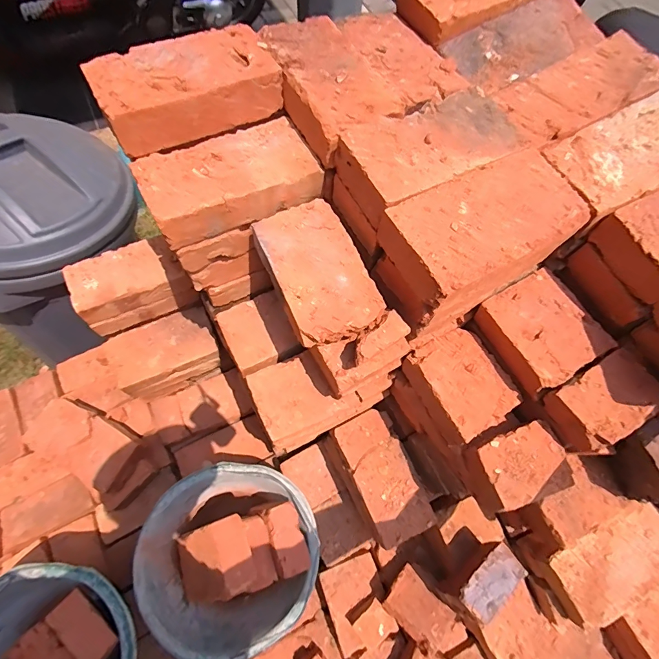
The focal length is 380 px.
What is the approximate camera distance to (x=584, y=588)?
51.5 cm

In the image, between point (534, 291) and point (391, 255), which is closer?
point (391, 255)

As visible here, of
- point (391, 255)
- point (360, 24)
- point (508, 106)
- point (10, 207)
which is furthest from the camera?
point (10, 207)

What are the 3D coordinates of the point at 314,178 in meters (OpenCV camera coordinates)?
(-0.018, -0.174, 0.443)

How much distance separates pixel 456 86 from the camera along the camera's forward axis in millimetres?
446

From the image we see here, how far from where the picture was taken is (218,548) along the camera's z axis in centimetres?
53.8

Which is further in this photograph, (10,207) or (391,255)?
(10,207)

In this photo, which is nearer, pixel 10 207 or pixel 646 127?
pixel 646 127

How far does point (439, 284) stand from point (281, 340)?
27.5cm

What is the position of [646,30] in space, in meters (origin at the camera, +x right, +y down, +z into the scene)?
(1.022, -0.964, 1.235)

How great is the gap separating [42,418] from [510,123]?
0.900m

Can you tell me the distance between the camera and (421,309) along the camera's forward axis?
1.299 ft

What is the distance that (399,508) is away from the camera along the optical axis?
585 millimetres

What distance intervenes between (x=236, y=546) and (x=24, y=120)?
0.955 metres

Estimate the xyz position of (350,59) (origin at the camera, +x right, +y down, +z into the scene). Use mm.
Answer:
(24, -313, 444)

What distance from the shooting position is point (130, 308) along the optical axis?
0.673m

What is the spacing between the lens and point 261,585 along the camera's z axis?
1.874 ft

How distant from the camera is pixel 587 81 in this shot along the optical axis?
43.7cm

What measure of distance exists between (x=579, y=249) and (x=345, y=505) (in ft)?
1.848

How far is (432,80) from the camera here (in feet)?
1.471

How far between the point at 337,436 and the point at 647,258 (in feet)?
1.450

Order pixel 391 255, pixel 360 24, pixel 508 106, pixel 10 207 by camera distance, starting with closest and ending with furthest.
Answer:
pixel 391 255 < pixel 508 106 < pixel 360 24 < pixel 10 207

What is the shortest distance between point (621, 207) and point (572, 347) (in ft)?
0.496
